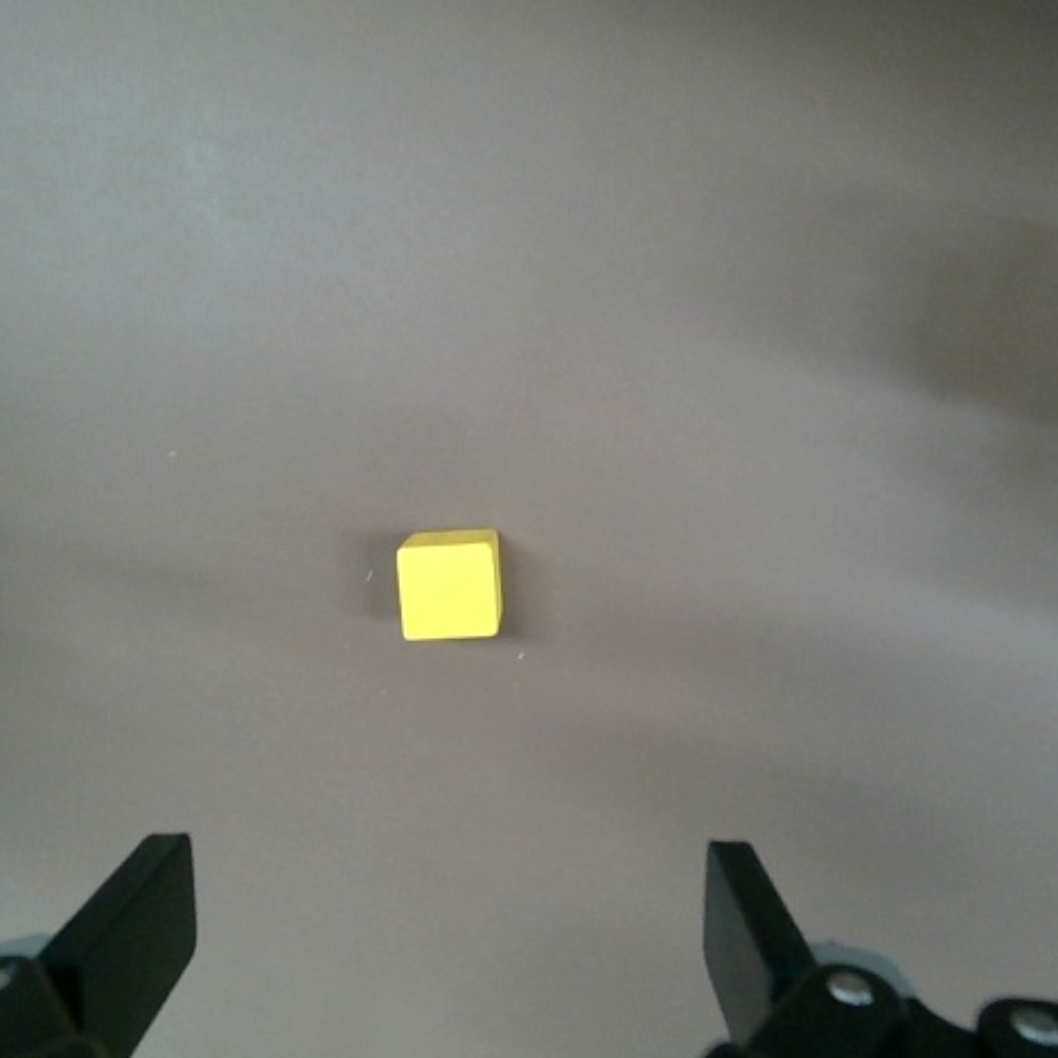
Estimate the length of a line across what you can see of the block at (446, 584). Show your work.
Actual size ≈ 5.1 cm
Edge pixels: (400, 587), (500, 582)
Apparent size = √((500 - 400)² + (587 - 582)²) = 100 px
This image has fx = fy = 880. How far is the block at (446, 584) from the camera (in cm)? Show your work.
Depth = focal length × actual size / apparent size = 880 × 5.1 / 100 = 44.9 cm
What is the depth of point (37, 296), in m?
0.481
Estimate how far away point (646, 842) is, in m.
0.522
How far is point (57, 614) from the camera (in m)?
0.513
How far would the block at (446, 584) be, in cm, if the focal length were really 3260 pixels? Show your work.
Depth = focal length × actual size / apparent size = 3260 × 5.1 / 100 = 166.3 cm
